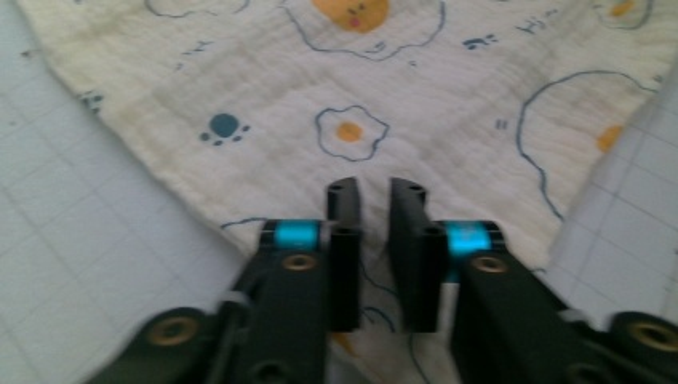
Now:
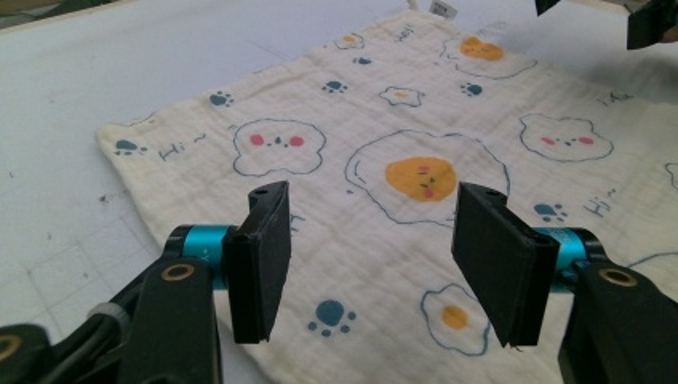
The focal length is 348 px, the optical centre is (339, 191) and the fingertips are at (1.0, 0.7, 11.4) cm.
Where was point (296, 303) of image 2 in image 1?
[189, 113]
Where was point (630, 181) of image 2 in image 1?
[571, 5]
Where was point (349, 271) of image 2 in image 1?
[250, 88]
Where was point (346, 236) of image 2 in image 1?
[254, 52]
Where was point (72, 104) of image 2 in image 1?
out of view
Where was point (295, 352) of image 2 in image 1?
[183, 157]
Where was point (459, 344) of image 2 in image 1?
[346, 153]
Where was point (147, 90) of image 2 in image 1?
out of view
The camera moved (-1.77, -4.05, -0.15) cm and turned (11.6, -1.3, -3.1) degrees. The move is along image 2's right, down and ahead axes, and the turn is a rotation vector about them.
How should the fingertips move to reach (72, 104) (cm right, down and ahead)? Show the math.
Same point in image 1: out of view, so can't triangulate
Estimated depth ≈ 22.6 cm
Right of the camera ≈ -17.5 cm
Down from the camera ≈ -5.7 cm
Offset = (right, down, depth) - fingertips = (-17.5, -5.7, 22.6) - (1.0, 0.7, 11.4) = (-18.5, -6.4, 11.2) cm
Between the fingers? no
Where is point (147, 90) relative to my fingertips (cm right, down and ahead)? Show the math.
Same point in image 1: out of view, so can't triangulate
Estimated depth ≈ 23.9 cm
Right of the camera = (x - centre x) × depth / focal length = (147 - 339) × 23.9 / 348 = -13.2 cm
Down from the camera = (y - centre y) × depth / focal length = (90 - 191) × 23.9 / 348 = -6.9 cm
Offset = (right, down, depth) - fingertips = (-13.2, -6.9, 23.9) - (1.0, 0.7, 11.4) = (-14.2, -7.6, 12.5) cm
Between the fingers? no
